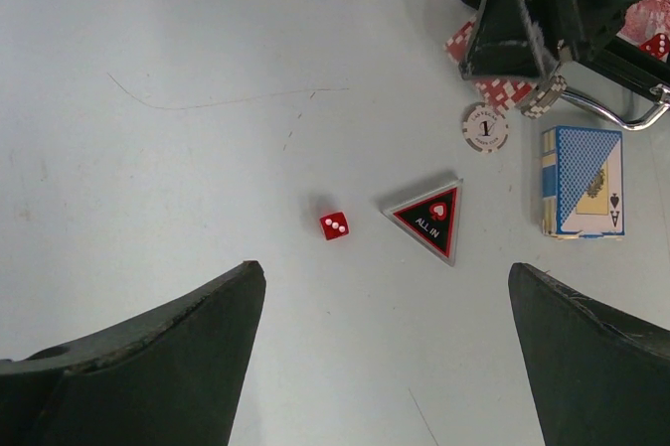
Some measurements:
Prompt: Along the gripper's pointing direction, would the die located at 335,224 lie beyond a 20 cm advance?
[A] No
[B] Yes
Response: A

Prompt: Operator check: the die located at 335,224 left or right of TCP?
[A] left
[B] right
Response: A

